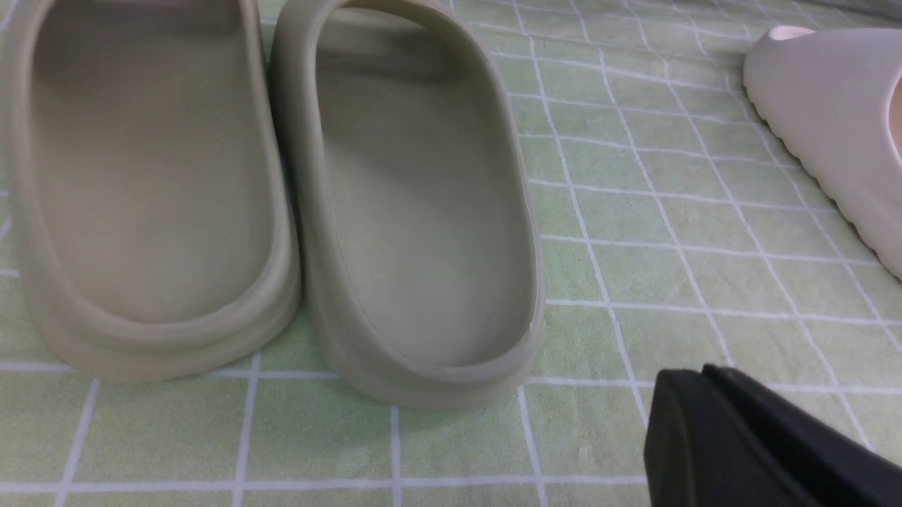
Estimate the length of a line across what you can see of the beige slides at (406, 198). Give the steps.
Physical size ≈ 9.1 cm
Opposite edges: (299, 218), (524, 177)
Size in pixels = √((524 - 299)² + (218 - 177)²) = 229 px
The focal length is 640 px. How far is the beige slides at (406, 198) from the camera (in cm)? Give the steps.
Distance from the camera = focal length · physical size / size in pixels = 640 · 9.1 / 229 = 25.4 cm
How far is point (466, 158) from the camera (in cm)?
28.0
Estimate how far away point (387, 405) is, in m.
0.221
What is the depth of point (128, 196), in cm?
24.2
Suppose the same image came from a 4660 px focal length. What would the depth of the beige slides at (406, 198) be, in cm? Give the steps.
Distance from the camera = focal length · physical size / size in pixels = 4660 · 9.1 / 229 = 185.2 cm
